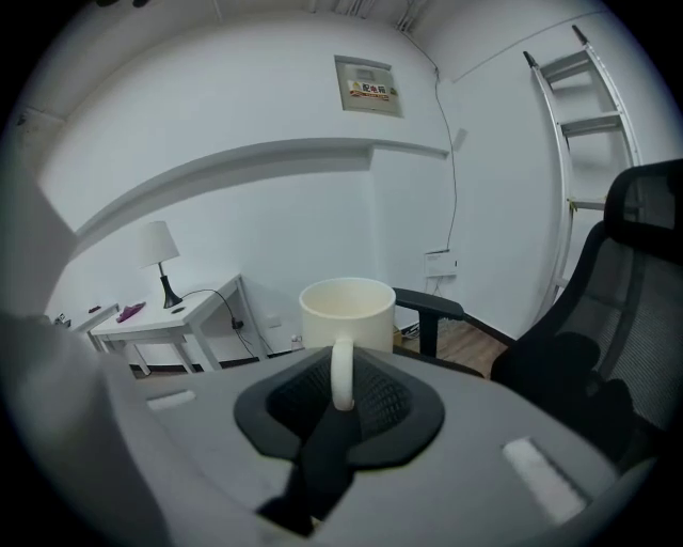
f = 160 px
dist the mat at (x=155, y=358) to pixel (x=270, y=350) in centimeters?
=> Not found
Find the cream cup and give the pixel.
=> (x=346, y=312)
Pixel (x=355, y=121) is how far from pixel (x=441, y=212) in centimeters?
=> About 86.0 centimeters
